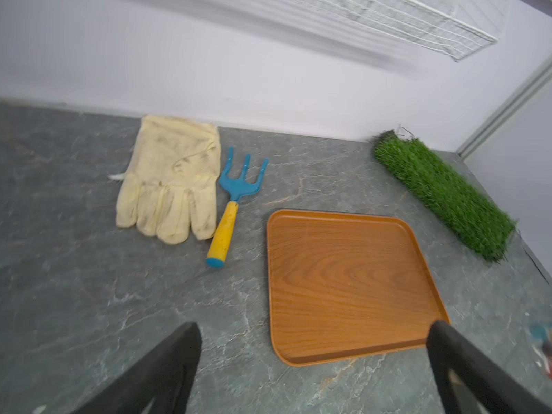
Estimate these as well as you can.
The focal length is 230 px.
<question>Is the fingertip distance to the yellow handle shorter than 60cm?</question>
<answer>yes</answer>
<question>I need the approach-axis distance from the fingertips to the cream work glove. Use centimetres.</question>
<answer>28.9cm</answer>
<question>Which direction and how far sideways to align the fingertips with the cream work glove (centimetres)?</question>
<answer>22.6cm to the left</answer>
